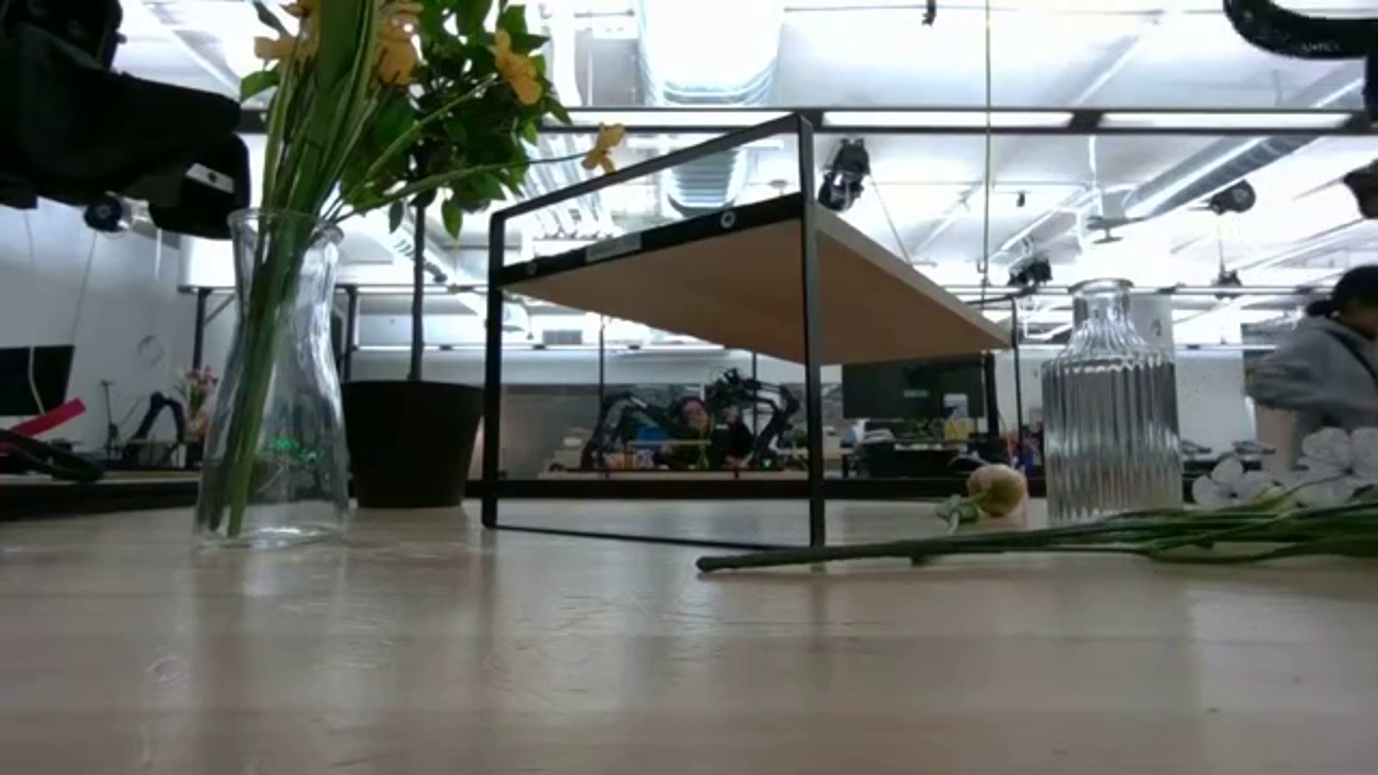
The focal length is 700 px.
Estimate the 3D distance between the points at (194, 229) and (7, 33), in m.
0.11
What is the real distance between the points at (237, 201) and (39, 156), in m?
0.12
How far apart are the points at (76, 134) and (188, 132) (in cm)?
4.7
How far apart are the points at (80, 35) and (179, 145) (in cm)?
9.7
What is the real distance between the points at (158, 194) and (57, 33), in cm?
8.6
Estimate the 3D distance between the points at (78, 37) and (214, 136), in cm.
10.2
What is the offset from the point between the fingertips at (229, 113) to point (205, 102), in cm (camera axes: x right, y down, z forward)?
-0.8, -0.3, -0.5
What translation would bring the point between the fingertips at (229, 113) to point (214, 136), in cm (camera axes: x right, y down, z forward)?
-1.0, 0.9, 0.4
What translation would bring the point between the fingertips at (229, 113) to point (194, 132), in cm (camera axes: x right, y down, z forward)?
-1.3, 1.0, -0.4
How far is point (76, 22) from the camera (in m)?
0.34
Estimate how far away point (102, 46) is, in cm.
35.9
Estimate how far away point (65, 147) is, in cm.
30.7
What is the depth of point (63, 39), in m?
0.34
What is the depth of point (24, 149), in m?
0.29
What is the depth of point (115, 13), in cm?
35.8
